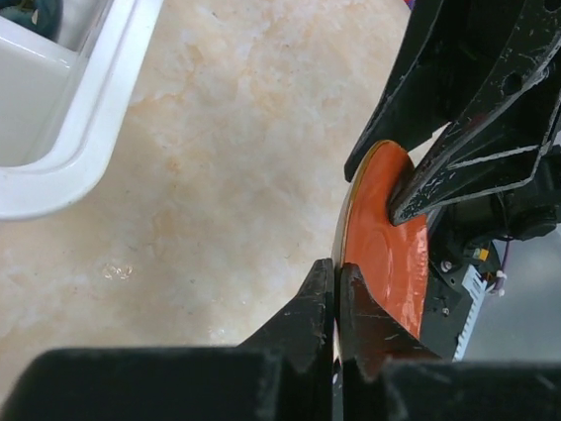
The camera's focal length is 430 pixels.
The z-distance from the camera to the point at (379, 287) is 0.190 m.
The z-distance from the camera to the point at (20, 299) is 0.258 m.
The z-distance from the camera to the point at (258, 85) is 0.418 m.
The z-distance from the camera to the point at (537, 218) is 0.416 m.
